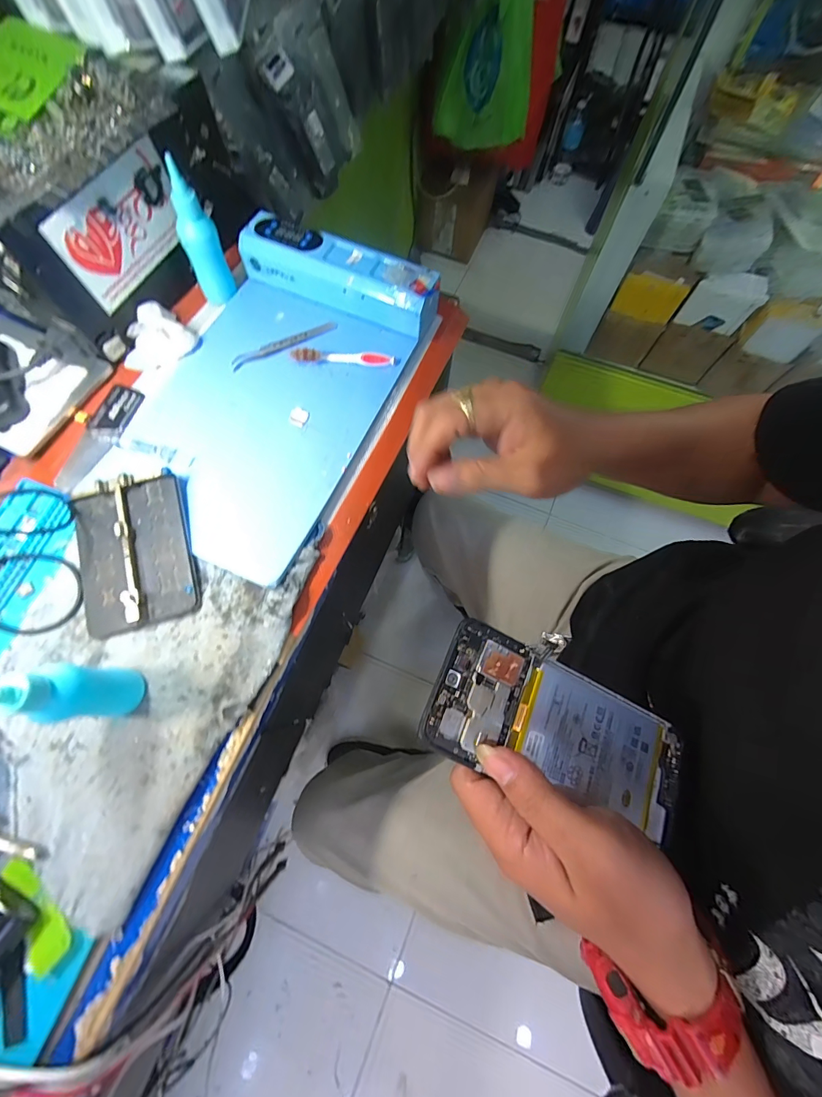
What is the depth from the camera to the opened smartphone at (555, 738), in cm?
23.1
